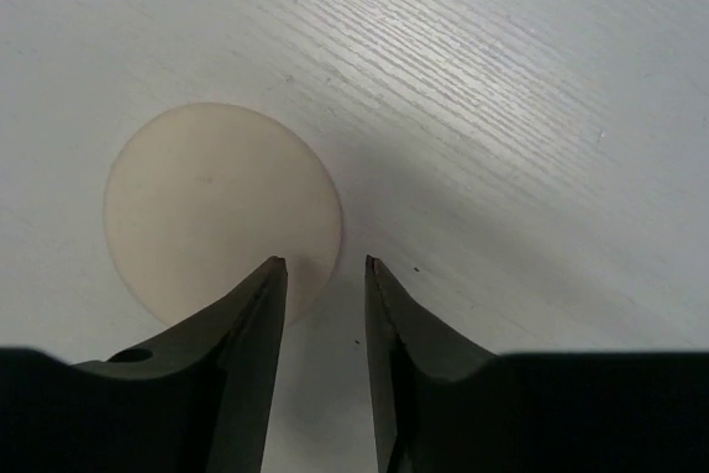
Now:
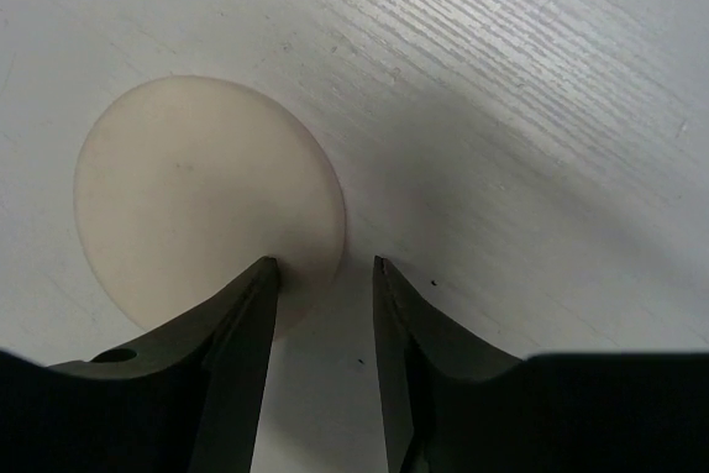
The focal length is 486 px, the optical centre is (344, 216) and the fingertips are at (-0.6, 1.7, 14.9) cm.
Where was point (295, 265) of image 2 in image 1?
[299, 265]
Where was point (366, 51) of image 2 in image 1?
[354, 81]
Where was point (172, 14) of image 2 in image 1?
[190, 52]
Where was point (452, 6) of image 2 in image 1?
[422, 45]
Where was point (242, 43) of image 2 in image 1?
[251, 76]
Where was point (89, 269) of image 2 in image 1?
[117, 274]
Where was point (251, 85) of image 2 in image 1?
[259, 110]
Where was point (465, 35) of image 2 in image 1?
[433, 67]
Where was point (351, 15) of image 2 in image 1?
[342, 53]
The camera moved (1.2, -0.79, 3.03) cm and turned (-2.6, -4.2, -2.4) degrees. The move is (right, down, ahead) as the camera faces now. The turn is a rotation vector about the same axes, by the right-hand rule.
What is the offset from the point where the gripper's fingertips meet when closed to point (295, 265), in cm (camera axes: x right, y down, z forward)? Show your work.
Same point in image 1: (299, 265)
Lens distortion: small
Without the rotation = (299, 265) rotated by (2.6, 4.2, 2.4) degrees = (333, 241)
Shift in x = 333 - 295 = 38 px
Pixels from centre = 333 - 344 = -11 px
Depth = (focal length * move right - pixels from centre * move ahead) / shift = (486 * 1.2 - (-11) * 3.03) / 38 = (583.2 - (-33.33)) / 38 = 616.53 / 38 = 16.2 cm
Right of the camera = (x - centre x) * depth / focal length = (295 - 344) * 16.2 / 486 = -1.6 cm
Down from the camera = (y - centre y) * depth / focal length = (265 - 216) * 16.2 / 486 = 1.6 cm
From the fingertips = (right, down, depth) - fingertips = (-1.6, 1.6, 16.2) - (-0.6, 1.7, 14.9) = (-1.0, -0.1, 1.3) cm
Would closing now pinch that exact spot? maybe
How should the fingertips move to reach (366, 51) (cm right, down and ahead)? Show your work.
Same point in image 1: (354, 81)
Lens distortion: small
Without the rotation = (354, 81) rotated by (2.6, 4.2, 2.4) degrees = (396, 58)
Shift in x = 396 - 366 = 30 px
Pixels from centre = 396 - 344 = 52 px
Depth = (focal length * move right - pixels from centre * move ahead) / shift = (486 * 1.2 - 52 * 3.03) / 30 = (583.2 - 157.56) / 30 = 425.64 / 30 = 14.2 cm
Right of the camera = (x - centre x) * depth / focal length = (366 - 344) * 14.2 / 486 = 0.6 cm
Down from the camera = (y - centre y) * depth / focal length = (51 - 216) * 14.2 / 486 = -4.8 cm
From the fingertips = (right, down, depth) - fingertips = (0.6, -4.8, 14.2) - (-0.6, 1.7, 14.9) = (1.2, -6.5, -0.7) cm
Would closing now pinch that exact spot? no
